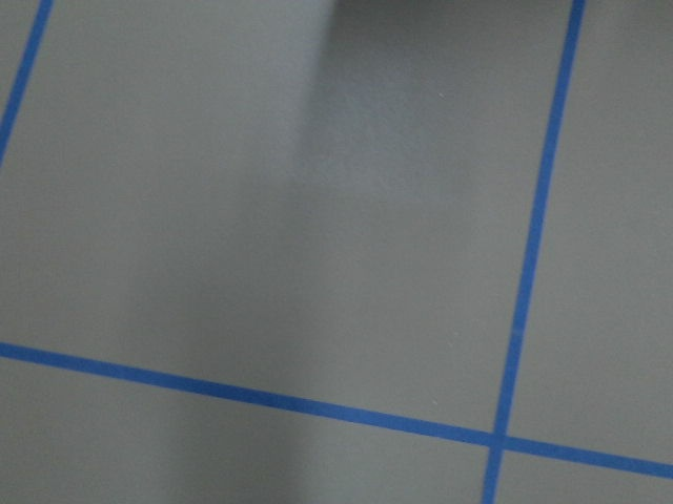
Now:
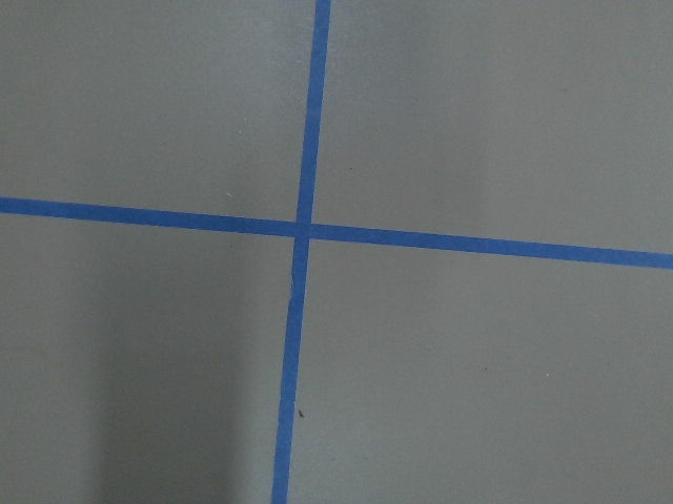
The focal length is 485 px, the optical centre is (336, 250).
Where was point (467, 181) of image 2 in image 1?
[654, 409]
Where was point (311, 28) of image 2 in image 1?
[521, 255]
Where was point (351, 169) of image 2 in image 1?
[549, 389]
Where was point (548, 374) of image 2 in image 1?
out of view
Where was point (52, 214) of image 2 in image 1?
[276, 407]
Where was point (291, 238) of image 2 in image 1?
[487, 448]
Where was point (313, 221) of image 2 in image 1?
[509, 433]
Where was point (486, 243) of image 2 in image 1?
[669, 470]
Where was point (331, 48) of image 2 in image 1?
[538, 275]
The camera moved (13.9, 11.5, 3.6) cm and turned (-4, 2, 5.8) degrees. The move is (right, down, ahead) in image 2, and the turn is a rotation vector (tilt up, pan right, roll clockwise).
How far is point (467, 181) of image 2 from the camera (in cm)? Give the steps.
Match in image 1: (654, 409)
Lens distortion: small
Without the rotation = (654, 409) rotated by (4, -2, -5.8) degrees = (637, 339)
Shift in x = 637 − 467 = 170 px
Pixels from centre = 637 − 336 = 301 px
Depth = (focal length × move right − pixels from centre × move ahead) ÷ shift = (485 × 13.9 − 301 × 3.6) ÷ 170 = (6741.5 − 1083.6) ÷ 170 = 5657.9 ÷ 170 = 33.3 cm
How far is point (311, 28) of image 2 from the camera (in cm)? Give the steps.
Match in image 1: (521, 255)
Lens distortion: small
Without the rotation = (521, 255) rotated by (4, -2, -5.8) degrees = (500, 204)
Shift in x = 500 − 311 = 189 px
Pixels from centre = 500 − 336 = 164 px
Depth = (focal length × move right − pixels from centre × move ahead) ÷ shift = (485 × 13.9 − 164 × 3.6) ÷ 189 = (6741.5 − 590.4) ÷ 189 = 6151.1 ÷ 189 = 32.5 cm
